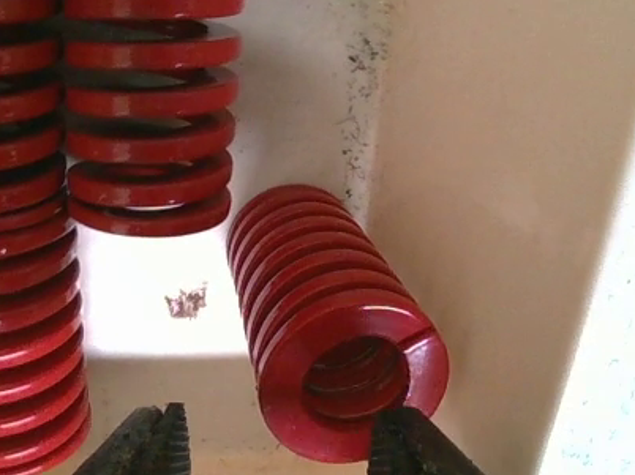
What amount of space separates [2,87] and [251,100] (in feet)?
0.158

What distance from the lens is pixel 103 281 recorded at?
0.133 m

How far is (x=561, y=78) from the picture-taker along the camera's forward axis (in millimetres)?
77

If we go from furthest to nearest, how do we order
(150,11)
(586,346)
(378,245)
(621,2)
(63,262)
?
1. (586,346)
2. (378,245)
3. (63,262)
4. (150,11)
5. (621,2)

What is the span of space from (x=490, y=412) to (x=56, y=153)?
82 mm

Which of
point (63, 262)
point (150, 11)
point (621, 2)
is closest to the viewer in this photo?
point (621, 2)

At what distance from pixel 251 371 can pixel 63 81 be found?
8.1cm

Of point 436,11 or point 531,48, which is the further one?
point 436,11

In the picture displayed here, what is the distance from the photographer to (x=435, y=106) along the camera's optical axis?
4.23 inches

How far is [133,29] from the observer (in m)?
0.094

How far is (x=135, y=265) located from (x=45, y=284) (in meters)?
0.026

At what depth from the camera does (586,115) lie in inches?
2.87

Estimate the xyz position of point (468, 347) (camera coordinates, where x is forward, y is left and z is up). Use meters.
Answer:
(0.098, -0.023, -0.017)

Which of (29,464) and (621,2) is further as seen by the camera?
(29,464)

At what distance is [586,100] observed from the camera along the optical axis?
0.073 metres

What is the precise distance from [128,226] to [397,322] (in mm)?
46

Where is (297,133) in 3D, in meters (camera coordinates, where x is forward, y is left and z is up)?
(0.129, 0.004, 0.022)

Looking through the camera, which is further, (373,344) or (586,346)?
(586,346)

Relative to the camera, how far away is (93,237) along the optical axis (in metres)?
0.129

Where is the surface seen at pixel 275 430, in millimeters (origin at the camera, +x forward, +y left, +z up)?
(91, 6, -29)

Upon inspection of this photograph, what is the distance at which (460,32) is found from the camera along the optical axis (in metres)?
0.098

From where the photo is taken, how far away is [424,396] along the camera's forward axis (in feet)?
0.307
